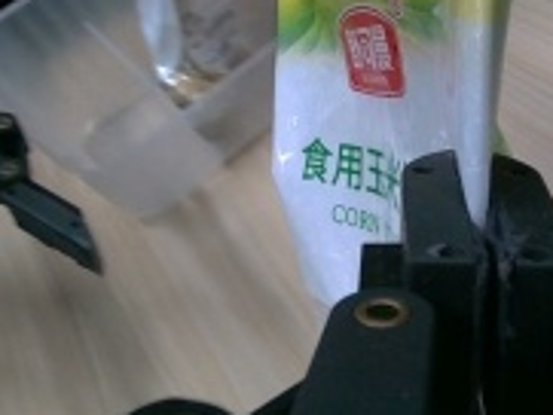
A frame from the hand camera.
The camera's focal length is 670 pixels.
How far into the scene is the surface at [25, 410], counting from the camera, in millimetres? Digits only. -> 346
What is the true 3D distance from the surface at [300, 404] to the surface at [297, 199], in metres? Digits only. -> 0.111
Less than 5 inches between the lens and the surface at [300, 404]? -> Yes
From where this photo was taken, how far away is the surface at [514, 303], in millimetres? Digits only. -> 72
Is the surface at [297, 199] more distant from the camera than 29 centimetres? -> No
